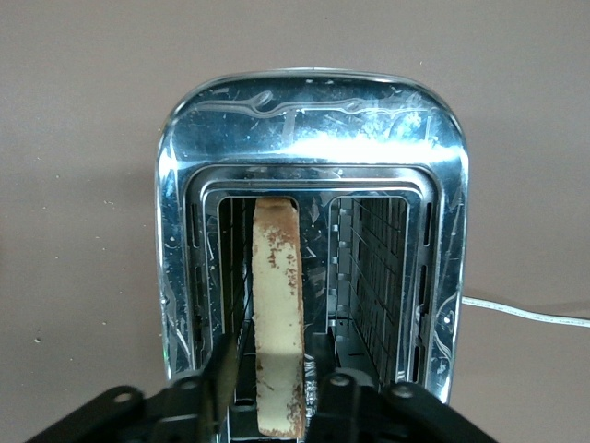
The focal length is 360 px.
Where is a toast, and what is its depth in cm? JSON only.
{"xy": [278, 314], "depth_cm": 13.4}
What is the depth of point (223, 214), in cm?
17.1
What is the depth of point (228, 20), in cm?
31.2
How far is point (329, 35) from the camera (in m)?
0.316
